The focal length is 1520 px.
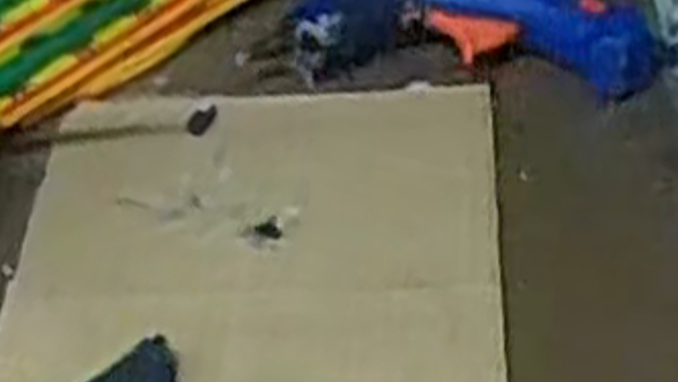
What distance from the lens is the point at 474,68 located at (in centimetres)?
54.3

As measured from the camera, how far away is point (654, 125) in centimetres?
53.4

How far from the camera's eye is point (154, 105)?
0.552 meters

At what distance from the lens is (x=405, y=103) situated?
1.767ft

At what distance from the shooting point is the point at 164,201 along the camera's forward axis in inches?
19.96

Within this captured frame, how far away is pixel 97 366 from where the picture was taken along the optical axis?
0.450m

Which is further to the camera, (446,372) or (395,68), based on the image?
(395,68)

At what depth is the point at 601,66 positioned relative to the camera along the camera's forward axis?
535 mm

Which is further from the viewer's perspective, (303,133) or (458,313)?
(303,133)

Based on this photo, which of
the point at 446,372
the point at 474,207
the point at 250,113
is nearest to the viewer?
the point at 446,372

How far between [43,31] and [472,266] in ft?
0.712

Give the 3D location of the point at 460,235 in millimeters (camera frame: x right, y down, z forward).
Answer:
(38, 14, 472)

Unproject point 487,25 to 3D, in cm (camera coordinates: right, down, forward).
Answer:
(5.4, -6.0, 55.2)

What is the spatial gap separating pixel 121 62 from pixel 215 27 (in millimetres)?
42

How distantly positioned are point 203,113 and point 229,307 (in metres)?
0.108

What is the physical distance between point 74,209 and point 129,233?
2.4 centimetres

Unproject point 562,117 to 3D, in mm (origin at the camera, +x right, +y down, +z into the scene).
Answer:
(78, -26, 535)

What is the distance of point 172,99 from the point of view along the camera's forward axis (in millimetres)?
554

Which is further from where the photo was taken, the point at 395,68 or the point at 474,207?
the point at 395,68

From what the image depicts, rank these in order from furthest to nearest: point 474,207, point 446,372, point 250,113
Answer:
point 250,113, point 474,207, point 446,372

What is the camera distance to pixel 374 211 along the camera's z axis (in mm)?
484

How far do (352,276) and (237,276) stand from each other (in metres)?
0.035

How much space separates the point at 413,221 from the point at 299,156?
0.054 m
